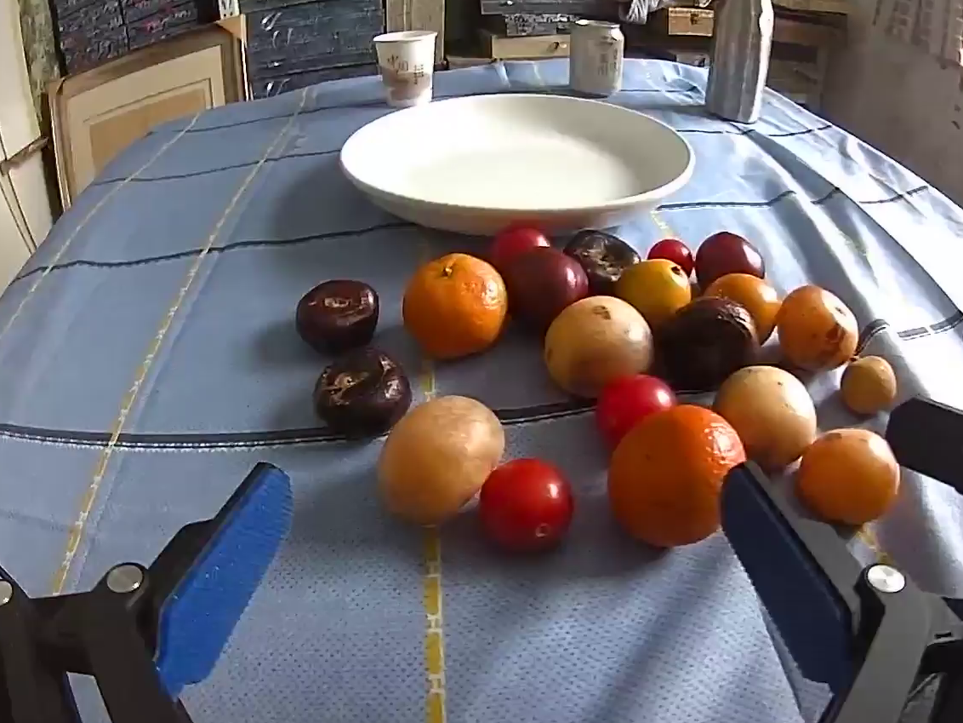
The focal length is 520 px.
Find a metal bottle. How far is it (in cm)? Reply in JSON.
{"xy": [741, 48], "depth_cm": 49.0}
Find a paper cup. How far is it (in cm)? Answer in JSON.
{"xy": [406, 55], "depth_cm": 52.0}
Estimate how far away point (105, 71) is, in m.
1.010
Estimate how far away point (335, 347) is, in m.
0.237
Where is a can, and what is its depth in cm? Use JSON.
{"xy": [595, 43], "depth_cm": 54.7}
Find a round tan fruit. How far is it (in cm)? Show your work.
Pixel: (438, 455)
Opposite edges: (397, 515), (476, 401)
Size in the image = √((476 - 397)² + (515 - 401)²) = 139 px
True size ≈ 4.5 cm
Depth = focal length · true size / size in the image = 520 · 4.5 / 139 = 16.8 cm
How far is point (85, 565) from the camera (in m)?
0.143
